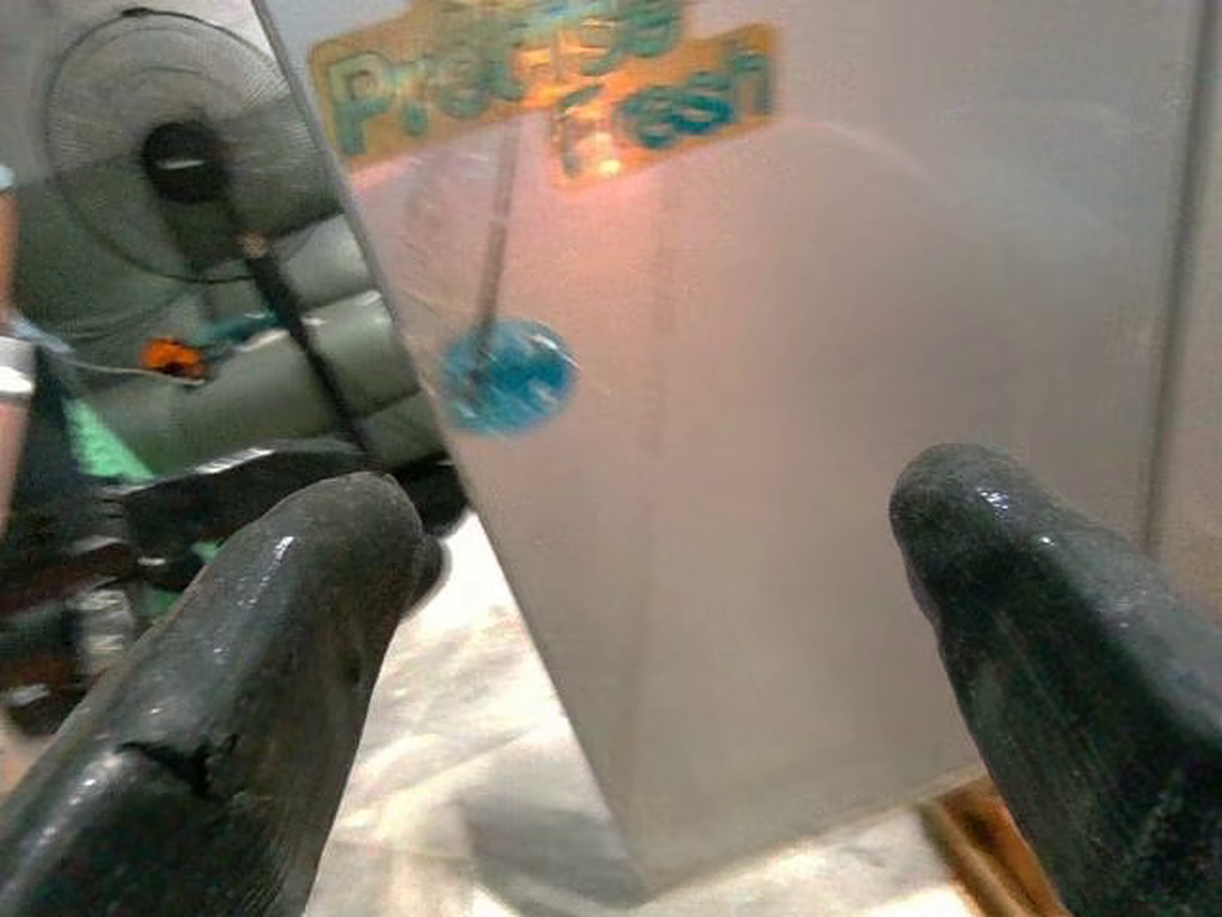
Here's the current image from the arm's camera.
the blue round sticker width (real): 3 inches
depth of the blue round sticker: 17 inches
